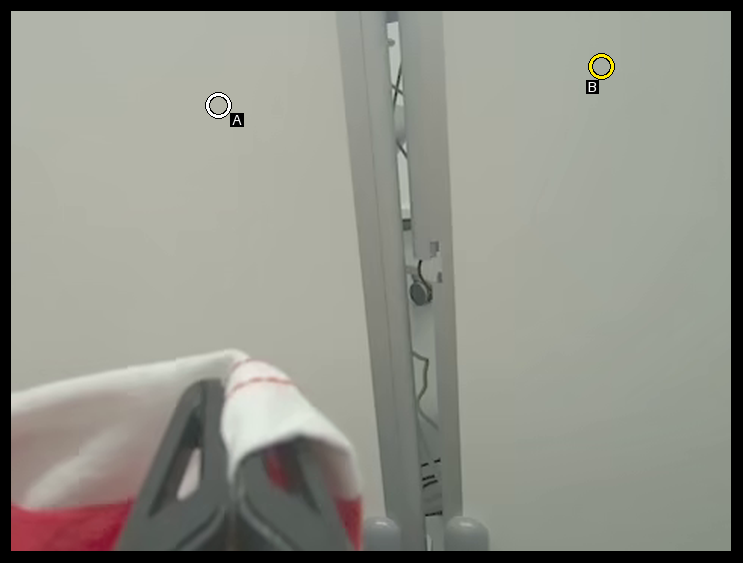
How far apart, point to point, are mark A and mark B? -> 285 mm
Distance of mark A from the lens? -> 614 mm
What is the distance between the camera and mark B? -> 566 mm
